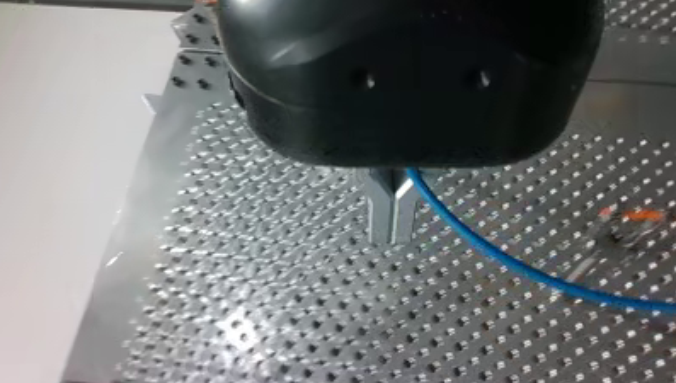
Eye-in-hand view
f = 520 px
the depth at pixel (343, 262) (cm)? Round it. 45 centimeters
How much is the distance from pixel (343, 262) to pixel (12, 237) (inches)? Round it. 13 inches
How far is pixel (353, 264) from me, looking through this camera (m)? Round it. 0.45 meters
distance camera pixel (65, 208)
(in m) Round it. 0.53 meters
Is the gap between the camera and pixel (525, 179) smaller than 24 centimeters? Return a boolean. False
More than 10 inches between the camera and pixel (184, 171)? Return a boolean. True
